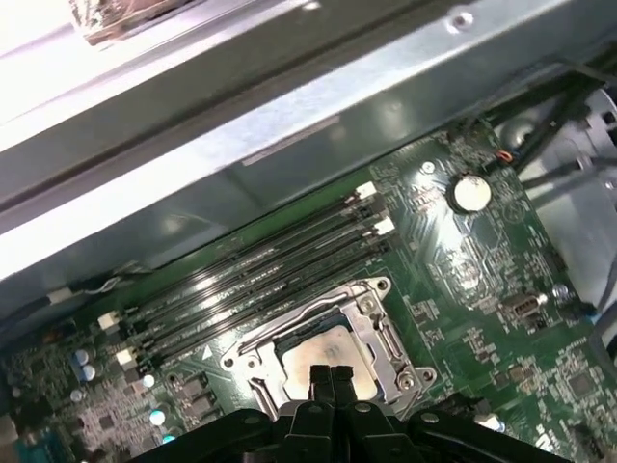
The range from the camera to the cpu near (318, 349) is 20.2 cm.
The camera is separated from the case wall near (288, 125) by 6.4 cm.
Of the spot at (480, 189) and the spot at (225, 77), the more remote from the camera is the spot at (480, 189).
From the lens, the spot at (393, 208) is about 21.3 cm away.
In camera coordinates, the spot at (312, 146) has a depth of 12.5 cm.
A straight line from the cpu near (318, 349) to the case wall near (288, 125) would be 15.9 cm long.
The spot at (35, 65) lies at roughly 23.4 cm from the camera.
